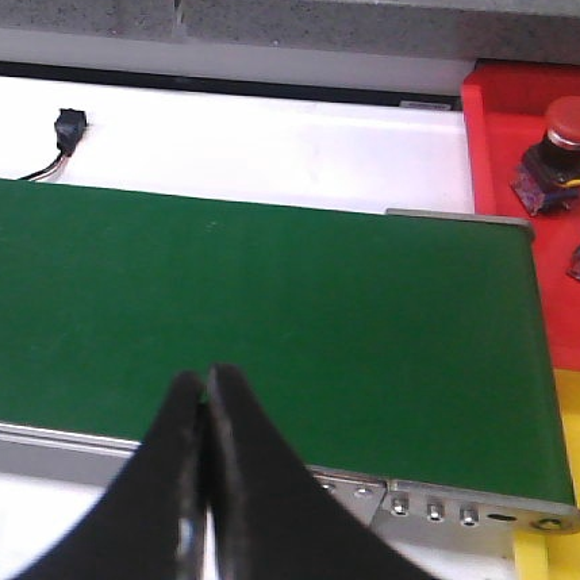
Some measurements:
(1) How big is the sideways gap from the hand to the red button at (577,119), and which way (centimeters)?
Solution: Right 22.3 cm
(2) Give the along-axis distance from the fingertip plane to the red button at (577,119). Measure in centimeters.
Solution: 30.9 cm
